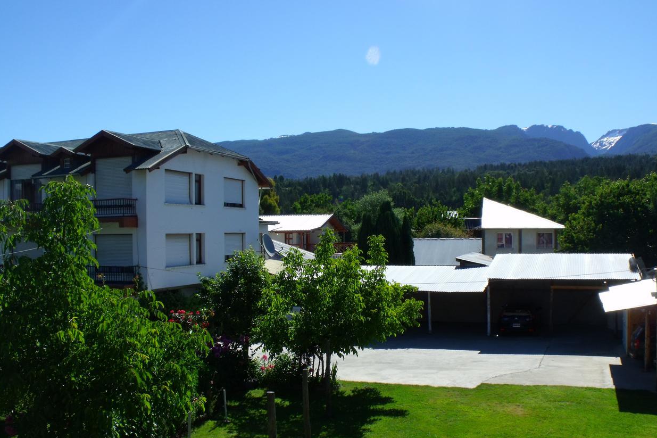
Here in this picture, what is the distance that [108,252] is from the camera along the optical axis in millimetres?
25608

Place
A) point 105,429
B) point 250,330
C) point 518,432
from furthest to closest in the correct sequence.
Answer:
point 250,330
point 518,432
point 105,429

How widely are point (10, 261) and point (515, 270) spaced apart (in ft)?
73.0

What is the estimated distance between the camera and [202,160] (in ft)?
91.3

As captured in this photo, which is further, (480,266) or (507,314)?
(480,266)

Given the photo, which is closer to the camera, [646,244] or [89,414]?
[89,414]

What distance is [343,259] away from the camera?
42.4 feet

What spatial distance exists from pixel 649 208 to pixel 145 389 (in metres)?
45.4

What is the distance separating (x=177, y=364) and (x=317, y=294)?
19.0ft

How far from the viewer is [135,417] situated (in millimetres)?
6366

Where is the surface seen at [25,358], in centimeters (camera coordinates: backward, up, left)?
(-611, -150, 325)

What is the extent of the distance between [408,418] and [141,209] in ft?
52.6

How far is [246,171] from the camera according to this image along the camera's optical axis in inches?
1229

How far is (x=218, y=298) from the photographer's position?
16815mm

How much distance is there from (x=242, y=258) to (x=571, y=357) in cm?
1178

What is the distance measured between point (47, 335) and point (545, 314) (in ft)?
87.2

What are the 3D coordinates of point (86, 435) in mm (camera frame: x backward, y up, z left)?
(-6093, -2320, 2587)

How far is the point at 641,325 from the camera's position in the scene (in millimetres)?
18620

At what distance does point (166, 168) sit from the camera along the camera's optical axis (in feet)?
84.3

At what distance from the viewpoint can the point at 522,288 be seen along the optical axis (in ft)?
92.7

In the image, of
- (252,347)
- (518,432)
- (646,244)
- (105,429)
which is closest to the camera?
(105,429)

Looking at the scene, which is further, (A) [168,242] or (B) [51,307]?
(A) [168,242]

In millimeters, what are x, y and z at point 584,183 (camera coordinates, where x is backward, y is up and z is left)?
(-73382, 4597, -33095)
